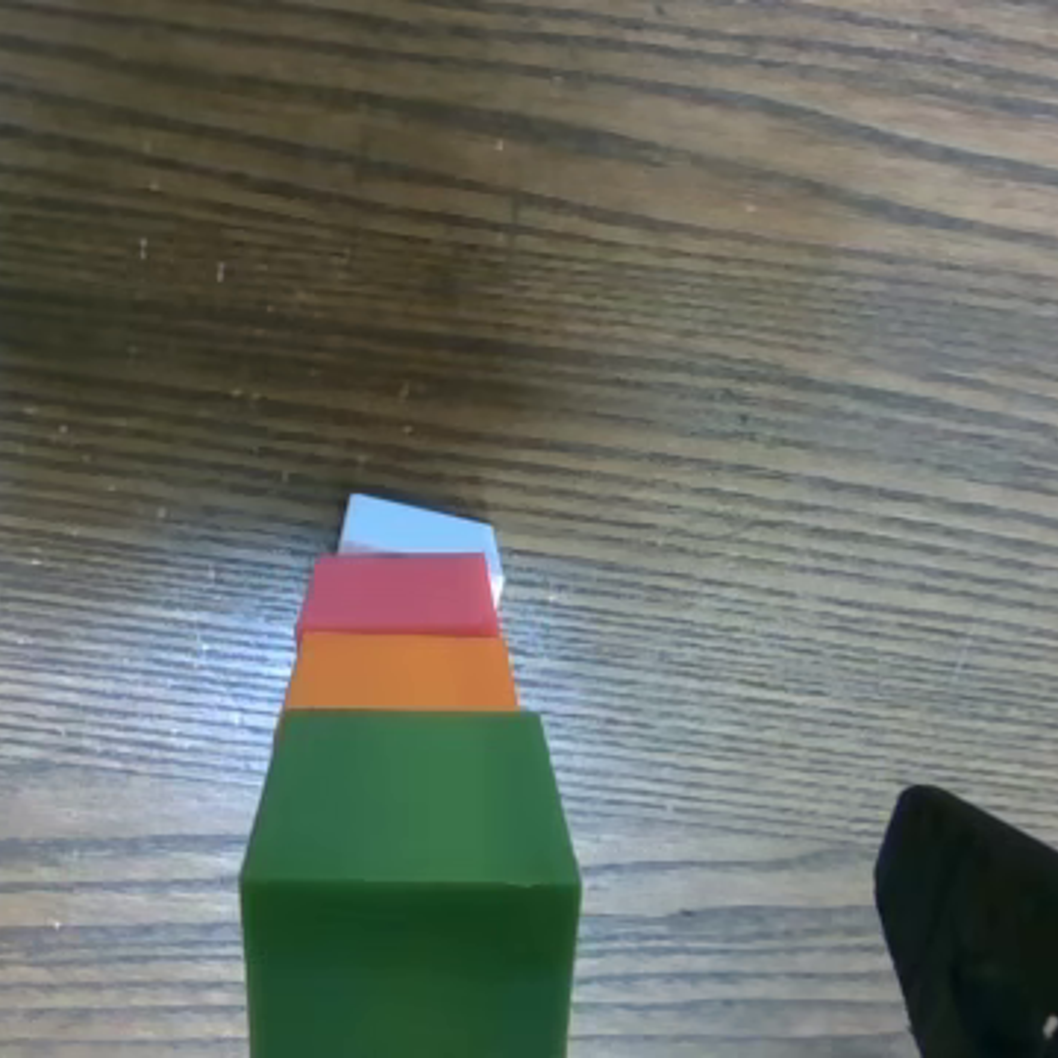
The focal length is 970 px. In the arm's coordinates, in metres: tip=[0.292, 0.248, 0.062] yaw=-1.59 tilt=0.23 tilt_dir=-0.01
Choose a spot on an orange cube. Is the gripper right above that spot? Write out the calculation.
Orange cube: pixel (398, 674)
Spot straight below the gripper: (406, 834)
Error right in the picture ≈ -0.001 m
Error up in the picture ≈ 0.012 m
Picture right, in the arm's axes = (cos(yaw), sin(yaw)) = (cos(-1.59), sin(-1.59)) = (-0.019, -1.000)
Picture up, in the arm's axes = (-sin(yaw), cos(yaw)) = (1.000, -0.019)
Move = error right × picture right + error up × picture up = -0.001 × (-0.019, -1.000) + 0.012 × (1.000, -0.019) = (0.012, 0.001) m
New position = tip + move = (0.292, 0.248) + (0.012, 0.001) = (0.304, 0.249) m
Length of the move = √(0.012² + 0.001²) = 0.012 m
Lined up (within 0.02 m)? 0.012 < 0.02, so yes
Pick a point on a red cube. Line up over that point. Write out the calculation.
Red cube: pixel (404, 595)
Spot straight below the gripper: (406, 834)
Error right in the picture ≈ -0.001 m
Error up in the picture ≈ 0.014 m
Picture right, in the arm's axes = (cos(yaw), sin(yaw)) = (cos(-1.59), sin(-1.59)) = (-0.019, -1.000)
Picture up, in the arm's axes = (-sin(yaw), cos(yaw)) = (1.000, -0.019)
Move = error right × picture right + error up × picture up = -0.001 × (-0.019, -1.000) + 0.014 × (1.000, -0.019) = (0.014, 0.001) m
New position = tip + move = (0.292, 0.248) + (0.014, 0.001) = (0.306, 0.249) m
Length of the move = √(0.014² + 0.001²) = 0.014 m
Lined up before the move (within 0.02 m)? 0.014 < 0.02, so yes
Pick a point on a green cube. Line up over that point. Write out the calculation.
Green cube: pixel (409, 853)
Spot straight below the gripper: (406, 834)
Error right in the picture ≈ 0.001 m
Error up in the picture ≈ 0.011 m
Picture right, in the arm's axes = (cos(yaw), sin(yaw)) = (cos(-1.59), sin(-1.59)) = (-0.019, -1.000)
Picture up, in the arm's axes = (-sin(yaw), cos(yaw)) = (1.000, -0.019)
Move = error right × picture right + error up × picture up = 0.001 × (-0.019, -1.000) + 0.011 × (1.000, -0.019) = (0.011, -0.001) m
New position = tip + move = (0.292, 0.248) + (0.011, -0.001) = (0.303, 0.247) m
Length of the move = √(0.011² + (-0.001)²) = 0.011 m
Lined up before the move (within 0.02 m)? 0.011 < 0.02, so yes
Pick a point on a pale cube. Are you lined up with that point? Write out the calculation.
Pale cube: pixel (421, 530)
Spot straight below the gripper: (406, 834)
Error right in the picture ≈ 0.002 m
Error up in the picture ≈ 0.013 m
Picture right, in the arm's axes = (cos(yaw), sin(yaw)) = (cos(-1.59), sin(-1.59)) = (-0.019, -1.000)
Picture up, in the arm's axes = (-sin(yaw), cos(yaw)) = (1.000, -0.019)
Move = error right × picture right + error up × picture up = 0.002 × (-0.019, -1.000) + 0.013 × (1.000, -0.019) = (0.013, -0.002) m
New position = tip + move = (0.292, 0.248) + (0.013, -0.002) = (0.305, 0.246) m
Length of the move = √(0.013² + (-0.002)²) = 0.013 m
Lined up (within 0.02 m)? 0.013 < 0.02, so yes
